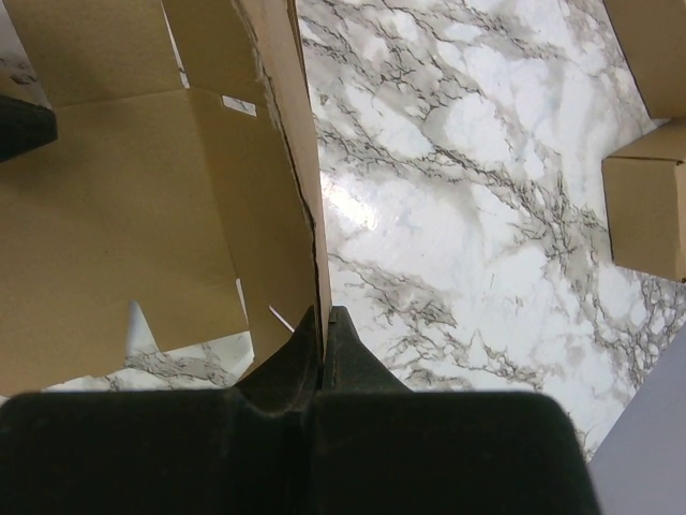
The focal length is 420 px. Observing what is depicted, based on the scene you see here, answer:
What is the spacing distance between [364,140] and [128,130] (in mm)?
142

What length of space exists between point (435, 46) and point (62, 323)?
0.283m

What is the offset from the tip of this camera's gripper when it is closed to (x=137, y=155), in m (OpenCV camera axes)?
(-0.094, -0.070, 0.052)

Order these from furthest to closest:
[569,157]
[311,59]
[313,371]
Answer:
[569,157] → [311,59] → [313,371]

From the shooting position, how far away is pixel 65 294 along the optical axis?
0.729ft

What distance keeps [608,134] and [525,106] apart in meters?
0.098

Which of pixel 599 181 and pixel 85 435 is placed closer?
pixel 85 435

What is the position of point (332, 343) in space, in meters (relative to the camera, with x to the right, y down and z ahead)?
(-0.003, 0.021, 0.106)

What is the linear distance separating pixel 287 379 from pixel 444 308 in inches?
10.73

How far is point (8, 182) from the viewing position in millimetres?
191

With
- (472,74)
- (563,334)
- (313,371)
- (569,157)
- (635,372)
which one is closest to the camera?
(313,371)

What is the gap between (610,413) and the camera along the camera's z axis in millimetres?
478

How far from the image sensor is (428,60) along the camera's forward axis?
0.915ft

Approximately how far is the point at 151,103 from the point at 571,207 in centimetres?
33.7

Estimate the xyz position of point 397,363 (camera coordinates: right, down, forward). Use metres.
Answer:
(0.041, 0.083, 0.338)

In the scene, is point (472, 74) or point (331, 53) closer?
point (331, 53)

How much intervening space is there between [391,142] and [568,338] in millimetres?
277

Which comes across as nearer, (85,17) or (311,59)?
(85,17)

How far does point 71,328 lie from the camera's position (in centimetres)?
23.3

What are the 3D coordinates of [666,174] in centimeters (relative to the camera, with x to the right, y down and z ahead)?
(24.8, -6.6, 32.2)

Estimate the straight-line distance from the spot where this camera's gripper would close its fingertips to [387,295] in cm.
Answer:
17.2

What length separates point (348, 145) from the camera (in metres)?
0.274

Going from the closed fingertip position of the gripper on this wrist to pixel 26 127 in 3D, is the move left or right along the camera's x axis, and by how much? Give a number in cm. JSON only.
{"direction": "left", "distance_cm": 9.3}

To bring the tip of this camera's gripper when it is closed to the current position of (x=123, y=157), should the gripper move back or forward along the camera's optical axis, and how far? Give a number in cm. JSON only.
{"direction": "forward", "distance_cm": 5.1}

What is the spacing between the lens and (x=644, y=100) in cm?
36.2

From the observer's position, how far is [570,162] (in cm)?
35.2

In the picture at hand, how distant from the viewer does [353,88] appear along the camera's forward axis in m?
0.265
